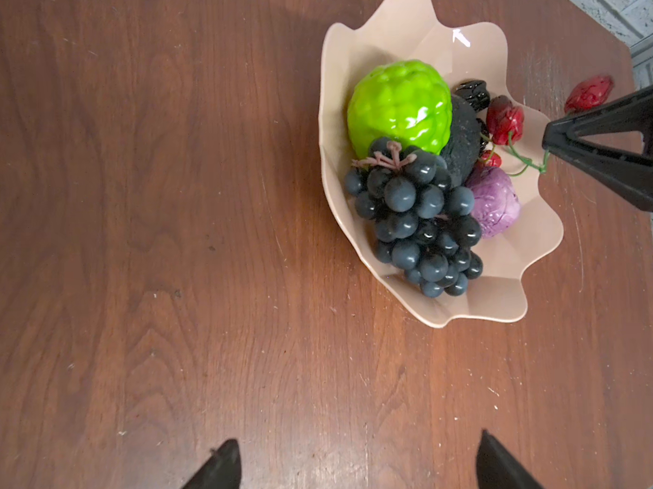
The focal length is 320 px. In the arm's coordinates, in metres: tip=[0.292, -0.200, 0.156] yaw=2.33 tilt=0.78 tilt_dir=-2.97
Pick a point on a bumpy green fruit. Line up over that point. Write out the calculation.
Bumpy green fruit: pixel (398, 108)
Where the gripper would land: (258, 378)
Error right in the picture ≈ 0.065 m
Error up in the picture ≈ 0.163 m
Picture right, in the arm's axes = (cos(yaw), sin(yaw)) = (cos(2.33), sin(2.33)) = (-0.688, 0.725)
Picture up, in the arm's axes = (-sin(yaw), cos(yaw)) = (-0.725, -0.688)
Move = error right * picture right + error up * picture up = 0.065 * (-0.688, 0.725) + 0.163 * (-0.725, -0.688) = (-0.163, -0.065) m
Goal = tip + move = (0.292, -0.200) + (-0.163, -0.065) = (0.129, -0.265) m
Distance to move = sqrt((-0.163)^2 + (-0.065)^2) = 0.175 m
Lined up already (within 0.02 m)? 0.175 >= 0.02, so no
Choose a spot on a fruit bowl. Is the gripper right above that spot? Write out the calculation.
Fruit bowl: pixel (468, 51)
Where the gripper would land: (258, 378)
Error right in the picture ≈ 0.173 m
Error up in the picture ≈ 0.273 m
Picture right, in the arm's axes = (cos(yaw), sin(yaw)) = (cos(2.33), sin(2.33)) = (-0.688, 0.725)
Picture up, in the arm's axes = (-sin(yaw), cos(yaw)) = (-0.725, -0.688)
Move = error right * picture right + error up * picture up = 0.173 * (-0.688, 0.725) + 0.273 * (-0.725, -0.688) = (-0.317, -0.062) m
Goal = tip + move = (0.292, -0.200) + (-0.317, -0.062) = (-0.025, -0.262) m
Distance to move = sqrt((-0.317)^2 + (-0.062)^2) = 0.323 m
Lined up (within 0.02 m)? 0.323 >= 0.02, so no
